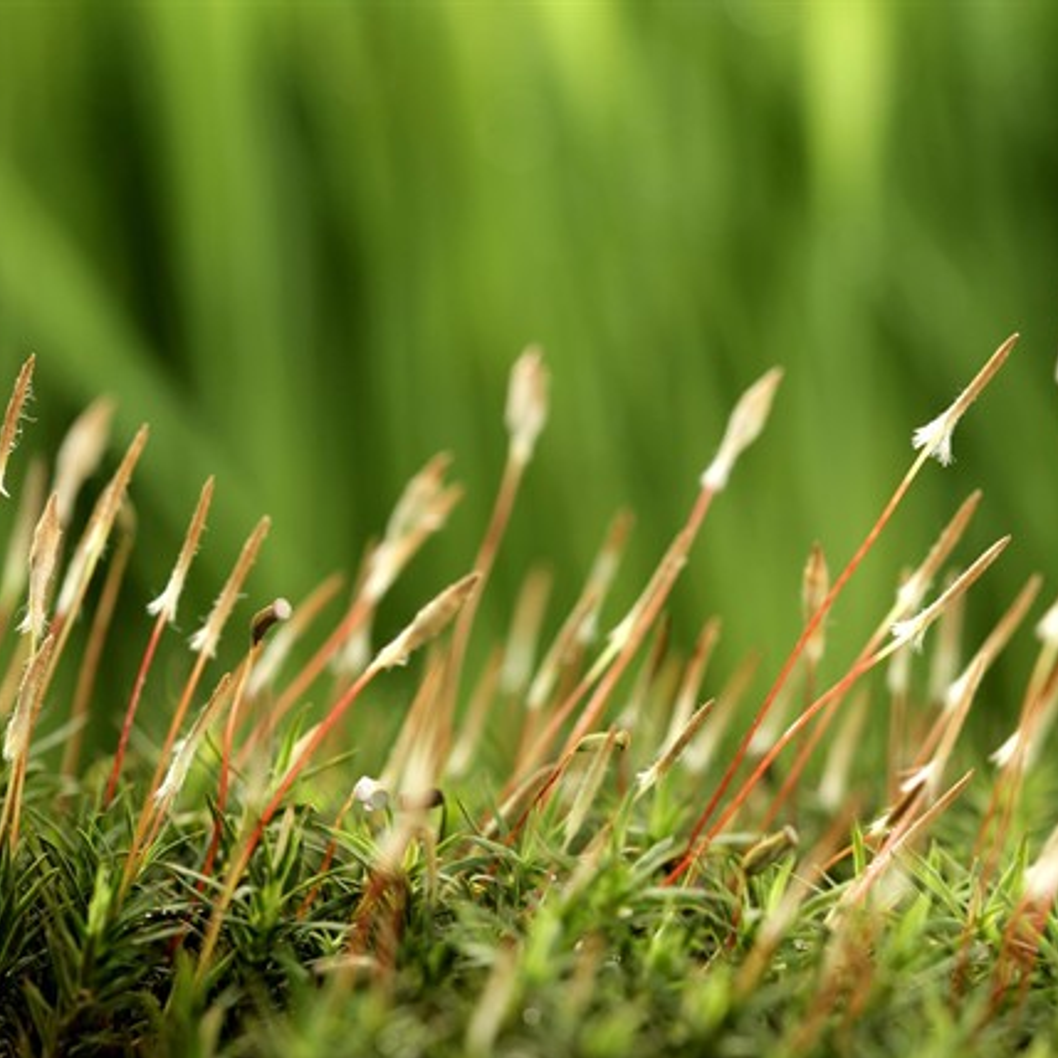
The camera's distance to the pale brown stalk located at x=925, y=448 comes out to 188 millimeters.
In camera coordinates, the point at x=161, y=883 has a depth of 183 millimeters.
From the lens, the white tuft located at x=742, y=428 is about 190 millimeters away.
